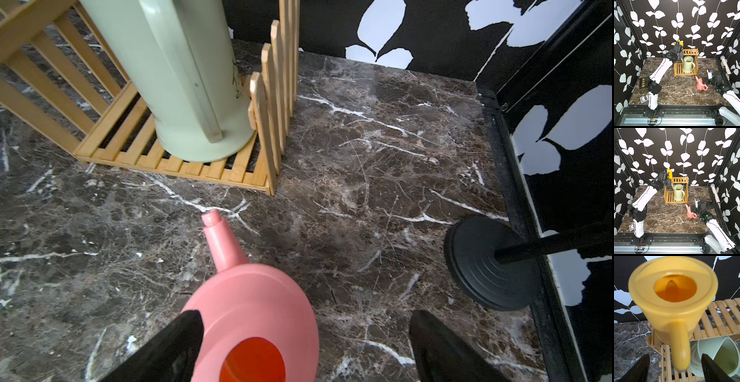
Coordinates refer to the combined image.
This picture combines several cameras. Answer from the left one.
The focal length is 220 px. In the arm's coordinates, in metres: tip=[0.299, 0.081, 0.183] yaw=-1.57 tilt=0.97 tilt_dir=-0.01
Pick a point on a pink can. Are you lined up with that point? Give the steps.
Pink can: pixel (252, 314)
Going straight down, the gripper lands at: (301, 320)
Offset right in the picture ~ -0.034 m
Offset up in the picture ~ 0.002 m
Picture right, in the arm's axes = (cos(yaw), sin(yaw)) = (cos(-1.57), sin(-1.57)) = (0.001, -1.000)
Picture up, in the arm's axes = (-sin(yaw), cos(yaw)) = (1.000, 0.001)
Move = offset right * picture right + offset up * picture up = -0.034 * (0.001, -1.000) + 0.002 * (1.000, 0.001) = (0.002, 0.034) m
New position = tip + move = (0.299, 0.081) + (0.002, 0.034) = (0.301, 0.115) m
Length of the move = sqrt(0.002**2 + 0.034**2) = 0.034 m
Lined up (within 0.02 m)? 0.034 >= 0.02, so no
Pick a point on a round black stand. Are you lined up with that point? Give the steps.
Round black stand: pixel (487, 261)
Going straight down, the gripper lands at: (301, 320)
Offset right in the picture ~ 0.233 m
Offset up in the picture ~ 0.065 m
Picture right, in the arm's axes = (cos(yaw), sin(yaw)) = (cos(-1.57), sin(-1.57)) = (0.001, -1.000)
Picture up, in the arm's axes = (-sin(yaw), cos(yaw)) = (1.000, 0.001)
Move = offset right * picture right + offset up * picture up = 0.233 * (0.001, -1.000) + 0.065 * (1.000, 0.001) = (0.065, -0.233) m
New position = tip + move = (0.299, 0.081) + (0.065, -0.233) = (0.364, -0.152) m
Length of the move = sqrt(0.065**2 + (-0.233)**2) = 0.242 m
Lined up (within 0.02 m)? 0.242 >= 0.02, so no
